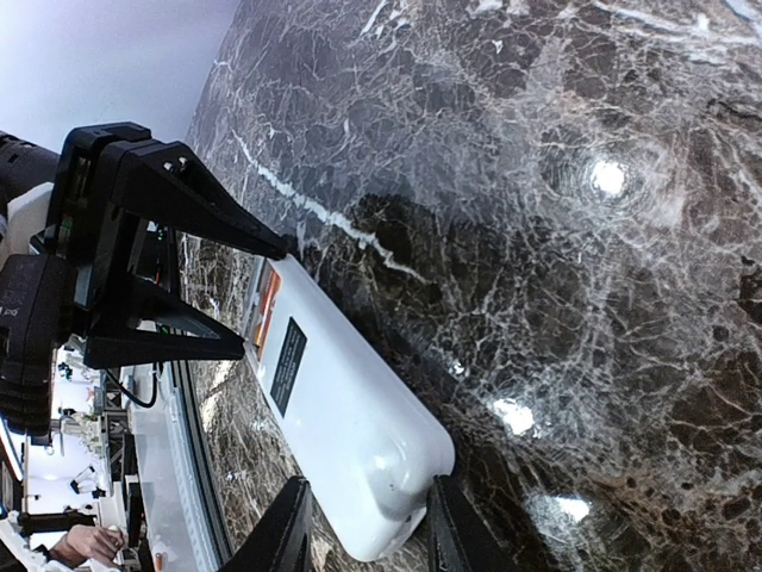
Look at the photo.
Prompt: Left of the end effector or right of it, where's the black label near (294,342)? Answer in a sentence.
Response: It's left for the black label near (294,342).

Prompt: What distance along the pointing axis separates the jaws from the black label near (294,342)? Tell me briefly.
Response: Estimated 0.062 metres.

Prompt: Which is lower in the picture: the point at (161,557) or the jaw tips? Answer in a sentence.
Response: The point at (161,557) is lower in the picture.

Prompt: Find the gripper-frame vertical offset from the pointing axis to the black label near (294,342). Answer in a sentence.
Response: Shift 0.005 metres up to line up.

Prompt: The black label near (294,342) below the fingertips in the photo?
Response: No.

